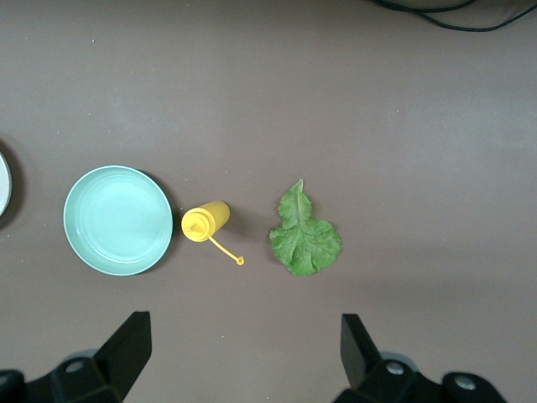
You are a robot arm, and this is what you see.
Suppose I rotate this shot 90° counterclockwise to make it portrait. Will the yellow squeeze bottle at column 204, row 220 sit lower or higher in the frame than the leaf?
Lower

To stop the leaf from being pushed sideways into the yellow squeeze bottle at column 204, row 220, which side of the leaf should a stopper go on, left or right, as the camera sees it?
Left

